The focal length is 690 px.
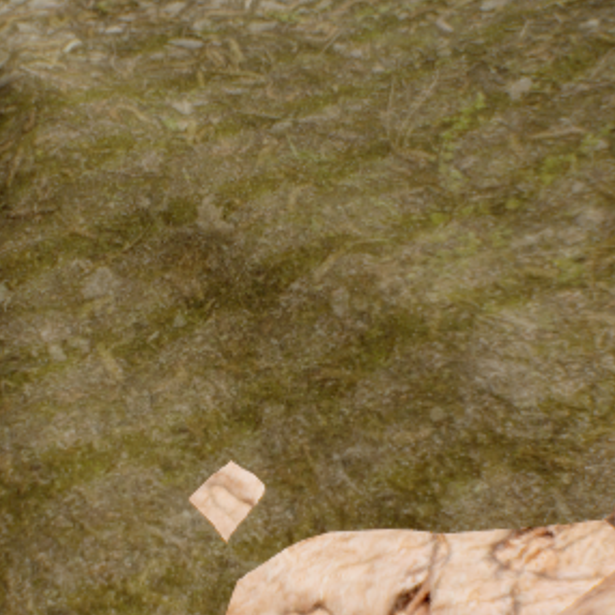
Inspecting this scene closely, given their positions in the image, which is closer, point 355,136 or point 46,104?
point 355,136

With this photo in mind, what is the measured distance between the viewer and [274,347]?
14.9 m

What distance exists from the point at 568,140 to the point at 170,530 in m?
13.2

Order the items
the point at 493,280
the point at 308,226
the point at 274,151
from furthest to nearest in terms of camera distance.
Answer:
the point at 274,151 → the point at 308,226 → the point at 493,280

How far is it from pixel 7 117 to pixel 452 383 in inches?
644

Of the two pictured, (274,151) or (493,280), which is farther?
(274,151)

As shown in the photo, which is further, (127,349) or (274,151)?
(274,151)

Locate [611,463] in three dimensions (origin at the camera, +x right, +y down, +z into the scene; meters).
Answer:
(4.92, 2.64, 11.77)

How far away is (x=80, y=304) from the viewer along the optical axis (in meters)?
16.4

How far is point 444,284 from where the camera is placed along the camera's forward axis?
15.2 metres

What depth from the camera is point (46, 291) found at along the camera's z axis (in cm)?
1667

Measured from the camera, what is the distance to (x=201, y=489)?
12.7 meters

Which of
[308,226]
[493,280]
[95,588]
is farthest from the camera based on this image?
[308,226]

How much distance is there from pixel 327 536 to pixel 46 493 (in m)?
5.53

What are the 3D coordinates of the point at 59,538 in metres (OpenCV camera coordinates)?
(-4.63, 4.31, 11.91)

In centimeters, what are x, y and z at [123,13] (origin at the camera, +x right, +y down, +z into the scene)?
(-701, -1076, 2651)

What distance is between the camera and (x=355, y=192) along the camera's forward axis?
18.1m

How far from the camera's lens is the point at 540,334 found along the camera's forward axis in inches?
547

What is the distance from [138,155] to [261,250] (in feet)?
17.7

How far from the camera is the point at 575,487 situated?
1156 cm

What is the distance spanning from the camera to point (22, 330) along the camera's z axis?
15908mm

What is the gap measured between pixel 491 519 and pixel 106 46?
2077cm

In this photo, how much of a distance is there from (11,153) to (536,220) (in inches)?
575
